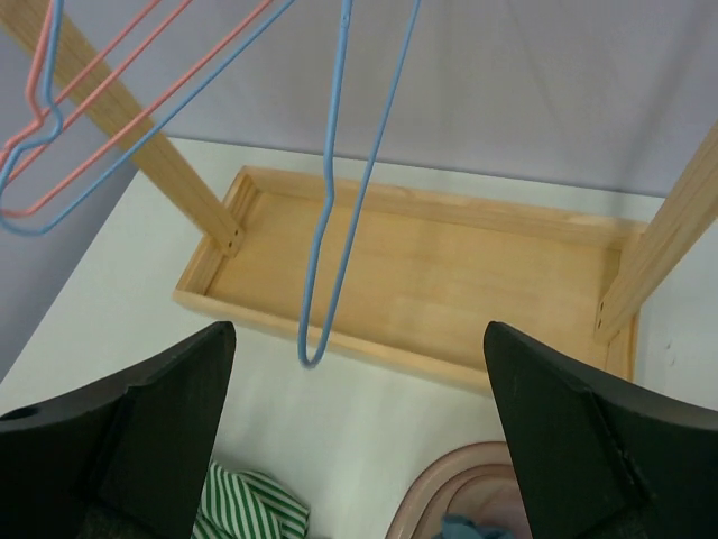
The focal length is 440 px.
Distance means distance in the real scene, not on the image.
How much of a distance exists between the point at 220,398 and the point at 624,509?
0.353 feet

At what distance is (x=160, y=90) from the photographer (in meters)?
0.725

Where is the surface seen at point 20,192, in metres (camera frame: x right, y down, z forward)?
(-0.536, -0.128, 0.679)

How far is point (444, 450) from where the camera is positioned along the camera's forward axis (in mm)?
494

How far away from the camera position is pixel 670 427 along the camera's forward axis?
0.061m

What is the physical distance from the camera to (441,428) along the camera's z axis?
505 mm

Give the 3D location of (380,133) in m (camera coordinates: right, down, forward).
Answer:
(0.025, -0.200, 0.621)

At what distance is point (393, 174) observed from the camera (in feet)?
2.255

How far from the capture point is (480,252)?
589 mm

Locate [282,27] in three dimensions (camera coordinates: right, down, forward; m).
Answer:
(-0.099, -0.300, 0.530)

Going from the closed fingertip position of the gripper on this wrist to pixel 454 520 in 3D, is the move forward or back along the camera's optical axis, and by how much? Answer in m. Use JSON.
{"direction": "forward", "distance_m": 0.253}

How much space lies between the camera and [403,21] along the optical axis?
0.472m

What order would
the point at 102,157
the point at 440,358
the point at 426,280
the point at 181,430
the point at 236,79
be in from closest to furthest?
the point at 181,430
the point at 440,358
the point at 426,280
the point at 236,79
the point at 102,157

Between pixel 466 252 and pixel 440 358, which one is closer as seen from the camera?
pixel 440 358

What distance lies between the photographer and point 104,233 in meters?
0.766

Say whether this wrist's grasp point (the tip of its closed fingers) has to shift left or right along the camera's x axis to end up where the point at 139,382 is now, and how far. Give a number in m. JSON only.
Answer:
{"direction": "left", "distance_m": 0.045}

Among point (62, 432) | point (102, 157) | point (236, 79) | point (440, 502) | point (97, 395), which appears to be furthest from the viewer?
point (102, 157)

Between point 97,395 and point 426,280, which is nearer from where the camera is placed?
point 97,395

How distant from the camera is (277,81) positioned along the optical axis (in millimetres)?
618

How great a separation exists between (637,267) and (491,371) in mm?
317

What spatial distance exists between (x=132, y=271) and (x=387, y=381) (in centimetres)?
46.0

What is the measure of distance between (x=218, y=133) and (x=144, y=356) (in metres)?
0.406

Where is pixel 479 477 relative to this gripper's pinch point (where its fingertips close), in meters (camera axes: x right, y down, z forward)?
(0.110, 0.171, 0.259)

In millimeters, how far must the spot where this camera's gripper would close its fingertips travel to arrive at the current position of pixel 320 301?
464

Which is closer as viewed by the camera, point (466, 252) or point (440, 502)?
point (440, 502)

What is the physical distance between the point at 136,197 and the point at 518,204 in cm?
65.4

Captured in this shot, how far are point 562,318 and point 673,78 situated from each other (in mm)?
274
